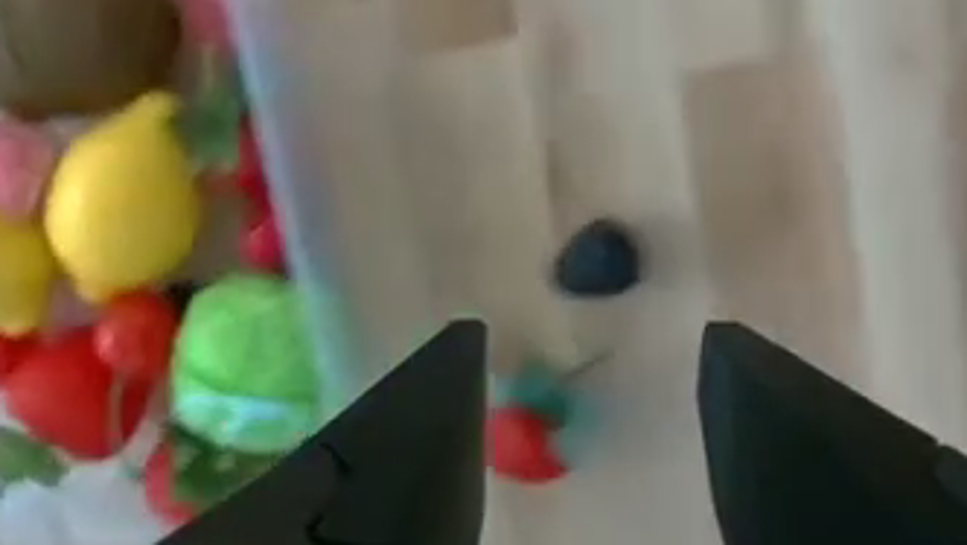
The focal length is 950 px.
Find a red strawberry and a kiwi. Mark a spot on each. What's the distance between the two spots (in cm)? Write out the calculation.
Red strawberry: at (522, 456), depth ≈ 27.0 cm
Kiwi: at (62, 13), depth ≈ 24.8 cm
Offset in the image plane ≈ 17.2 cm
Depth offset = 27.0 - 24.8 = 2.2 cm
Straight-line distance = √(offset in the image plane² + depth offset²) = √(17.2² + 2.2²) = 17.3 cm
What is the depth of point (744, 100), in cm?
27.9
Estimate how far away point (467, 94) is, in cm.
28.6
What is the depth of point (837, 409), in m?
0.08
